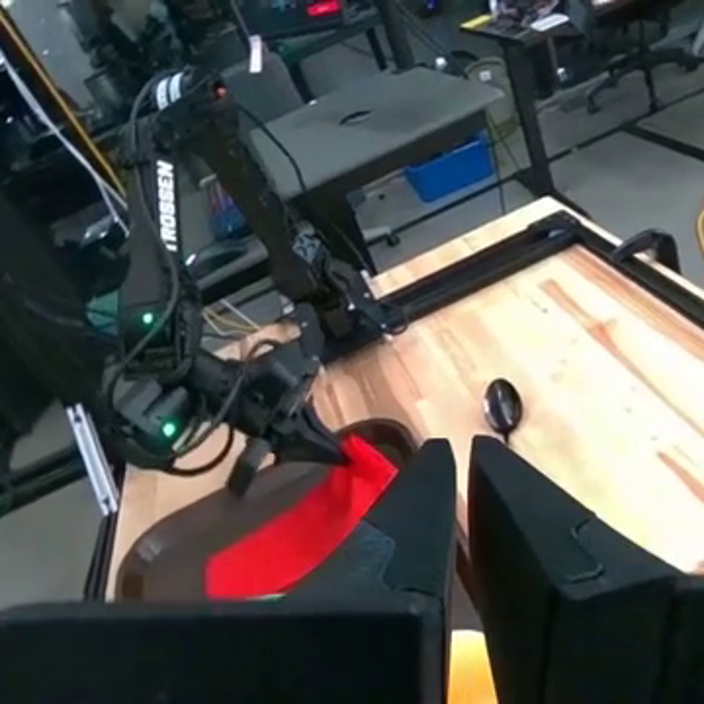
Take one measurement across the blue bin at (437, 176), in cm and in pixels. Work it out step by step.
True size: about 44.0 cm
Opposite edges: (413, 188), (489, 152)
Size in pixels = sqrt((489 - 413)^2 + (188 - 152)^2) = 84 px
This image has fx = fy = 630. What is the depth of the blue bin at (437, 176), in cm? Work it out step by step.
Distance = focal length * true size / size in pixels = 630 * 44.0 / 84 = 330.0 cm
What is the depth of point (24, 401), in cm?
312.1
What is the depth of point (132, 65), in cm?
348.9
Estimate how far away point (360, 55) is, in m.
3.564
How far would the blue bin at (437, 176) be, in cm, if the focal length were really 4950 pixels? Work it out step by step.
Distance = focal length * true size / size in pixels = 4950 * 44.0 / 84 = 2592.9 cm
